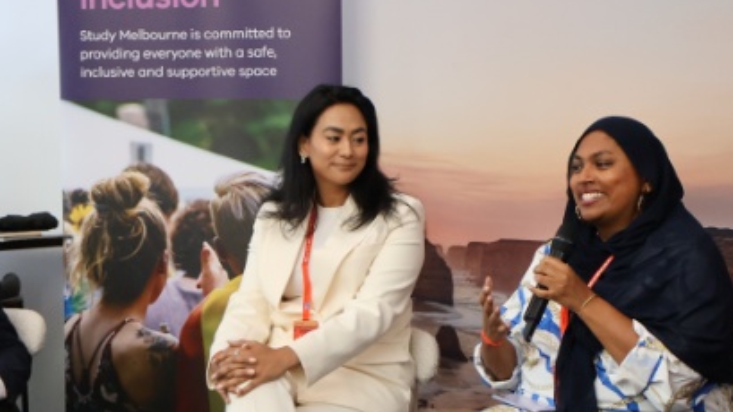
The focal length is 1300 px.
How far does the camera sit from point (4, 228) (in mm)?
4297

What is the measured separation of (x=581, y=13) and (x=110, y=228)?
151 centimetres

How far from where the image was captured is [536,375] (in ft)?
9.93

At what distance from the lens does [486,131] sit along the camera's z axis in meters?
3.89

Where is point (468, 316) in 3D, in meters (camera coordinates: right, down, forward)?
(0.31, 0.33, 3.92)

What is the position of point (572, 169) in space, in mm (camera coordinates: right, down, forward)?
(487, -88, 3055)

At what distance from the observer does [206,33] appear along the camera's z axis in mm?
3769

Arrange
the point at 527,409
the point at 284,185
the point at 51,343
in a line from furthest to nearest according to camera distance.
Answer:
1. the point at 51,343
2. the point at 284,185
3. the point at 527,409

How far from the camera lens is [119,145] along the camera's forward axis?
3.84 m

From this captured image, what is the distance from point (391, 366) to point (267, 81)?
0.92 m

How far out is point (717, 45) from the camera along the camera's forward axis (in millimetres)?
3640

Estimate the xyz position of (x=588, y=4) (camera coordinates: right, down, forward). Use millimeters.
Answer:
(647, -588, 3774)

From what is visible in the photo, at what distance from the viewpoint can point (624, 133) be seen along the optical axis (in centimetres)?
298

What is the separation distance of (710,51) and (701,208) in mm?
450

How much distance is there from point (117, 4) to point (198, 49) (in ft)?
0.89

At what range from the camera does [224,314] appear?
3533 millimetres

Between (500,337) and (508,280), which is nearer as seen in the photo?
(500,337)

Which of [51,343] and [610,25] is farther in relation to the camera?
[51,343]

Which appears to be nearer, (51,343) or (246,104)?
(246,104)

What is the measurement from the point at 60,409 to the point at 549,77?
2074 millimetres

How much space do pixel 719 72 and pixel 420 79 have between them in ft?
2.92

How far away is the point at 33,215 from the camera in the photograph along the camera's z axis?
14.3 ft

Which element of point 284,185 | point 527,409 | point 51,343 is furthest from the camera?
point 51,343
